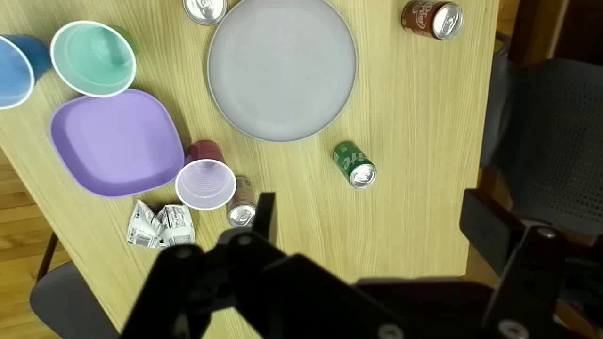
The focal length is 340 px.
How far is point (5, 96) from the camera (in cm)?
44.3
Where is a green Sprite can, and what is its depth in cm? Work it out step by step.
Location: (356, 167)
Opposite edges: (343, 174), (364, 155)
Apparent size = √((364 − 343)² + (174 − 155)²) = 28 px
Physical size ≈ 5.2 cm
Distance = focal length × physical size ÷ apparent size = 340 × 5.2 ÷ 28 = 63.1 cm
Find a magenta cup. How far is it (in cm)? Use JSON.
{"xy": [206, 181], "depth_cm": 61.6}
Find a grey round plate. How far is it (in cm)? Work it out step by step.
Location: (281, 60)
Opposite edges: (207, 71), (355, 71)
Apparent size = 355 − 207 = 148 px
Physical size ≈ 26.5 cm
Distance = focal length × physical size ÷ apparent size = 340 × 26.5 ÷ 148 = 60.9 cm
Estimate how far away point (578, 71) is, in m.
0.857
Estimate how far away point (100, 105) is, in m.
0.557
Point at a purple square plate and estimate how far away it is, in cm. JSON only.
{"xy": [114, 134], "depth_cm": 58.2}
